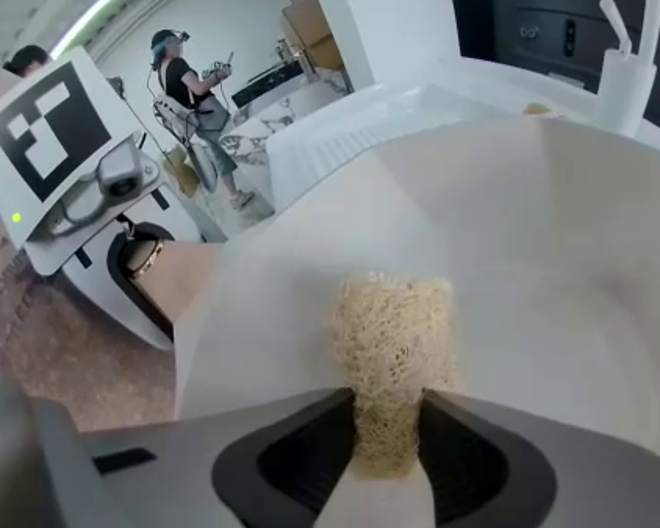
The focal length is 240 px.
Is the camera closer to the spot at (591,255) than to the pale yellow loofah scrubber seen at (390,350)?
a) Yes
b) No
b)
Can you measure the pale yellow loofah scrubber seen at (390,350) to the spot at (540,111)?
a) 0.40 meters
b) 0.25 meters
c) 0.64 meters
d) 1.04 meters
a)
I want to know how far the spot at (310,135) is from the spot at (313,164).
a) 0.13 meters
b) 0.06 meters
a)
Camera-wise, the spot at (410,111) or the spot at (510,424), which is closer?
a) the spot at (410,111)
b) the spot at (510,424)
b)
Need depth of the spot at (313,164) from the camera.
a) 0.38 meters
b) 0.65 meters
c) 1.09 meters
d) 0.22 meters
a)
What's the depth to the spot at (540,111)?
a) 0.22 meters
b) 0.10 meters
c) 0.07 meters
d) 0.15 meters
a)
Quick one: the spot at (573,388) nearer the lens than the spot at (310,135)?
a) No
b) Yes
b)
